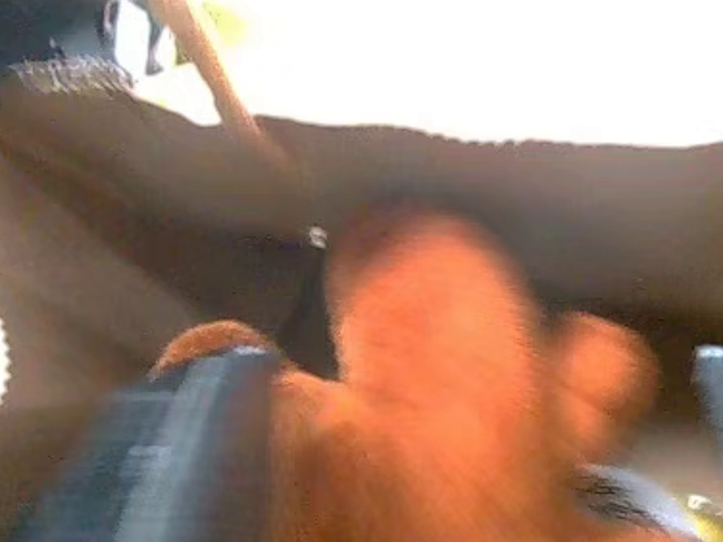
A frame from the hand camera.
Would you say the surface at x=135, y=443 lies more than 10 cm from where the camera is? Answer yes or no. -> no
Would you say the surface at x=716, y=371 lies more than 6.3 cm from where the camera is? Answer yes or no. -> yes
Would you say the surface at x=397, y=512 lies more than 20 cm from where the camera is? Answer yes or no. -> no
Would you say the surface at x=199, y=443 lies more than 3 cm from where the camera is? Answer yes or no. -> yes
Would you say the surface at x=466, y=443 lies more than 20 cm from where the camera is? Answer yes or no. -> no
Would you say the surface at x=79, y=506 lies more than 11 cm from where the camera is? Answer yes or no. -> no
